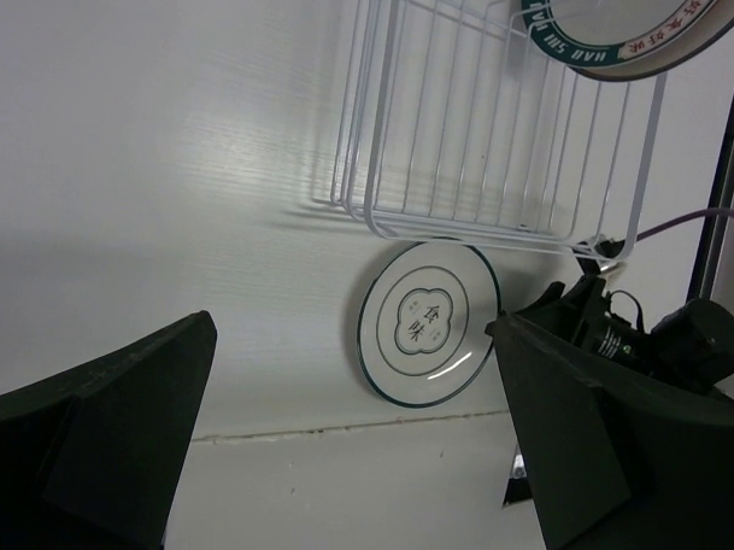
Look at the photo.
Q1. Advance the TCP 26 centimetres along its approach direction: would it remain short of the plate @ column 432, row 303? Answer yes or no.
A1. No

Q2. What is the remaining forward travel for the fingers to reach the rack @ column 477, row 142? I need it in centimetres.
A2. Around 33.0 centimetres

Q3. Does reaching the plate @ column 432, row 303 mean moving the hand left or right?
A3. Right

Q4. Would the gripper have to move left or right to meet the rack @ column 477, row 142?
A4. Right

